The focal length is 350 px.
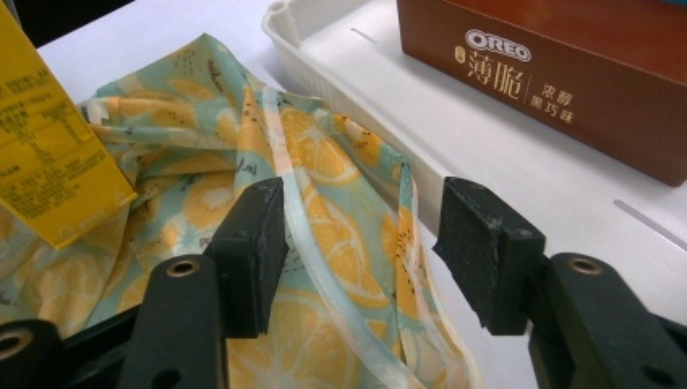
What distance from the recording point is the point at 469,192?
0.089 meters

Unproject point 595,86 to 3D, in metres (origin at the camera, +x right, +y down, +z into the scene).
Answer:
(0.119, -0.051, 0.165)

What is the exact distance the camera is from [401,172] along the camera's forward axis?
0.166 meters

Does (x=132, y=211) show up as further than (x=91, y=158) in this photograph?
Yes

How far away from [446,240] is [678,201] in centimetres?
15.2

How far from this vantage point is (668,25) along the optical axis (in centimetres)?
15.5

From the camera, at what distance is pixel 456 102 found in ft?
0.756

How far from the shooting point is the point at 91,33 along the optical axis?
406mm

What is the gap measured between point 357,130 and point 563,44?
10.7 cm

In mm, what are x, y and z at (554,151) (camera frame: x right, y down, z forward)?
(118, -24, 195)

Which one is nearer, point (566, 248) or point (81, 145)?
point (81, 145)

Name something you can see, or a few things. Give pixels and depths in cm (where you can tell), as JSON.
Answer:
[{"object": "white tray", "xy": [357, 83]}, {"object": "brown Oreo box", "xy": [553, 83], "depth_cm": 18.1}]

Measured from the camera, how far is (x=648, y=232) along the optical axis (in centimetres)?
16.2

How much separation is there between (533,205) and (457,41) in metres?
0.108

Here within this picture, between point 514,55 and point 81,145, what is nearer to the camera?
point 81,145

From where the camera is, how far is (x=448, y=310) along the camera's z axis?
0.538ft

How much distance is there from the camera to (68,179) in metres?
0.146

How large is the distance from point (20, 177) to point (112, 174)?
0.032m
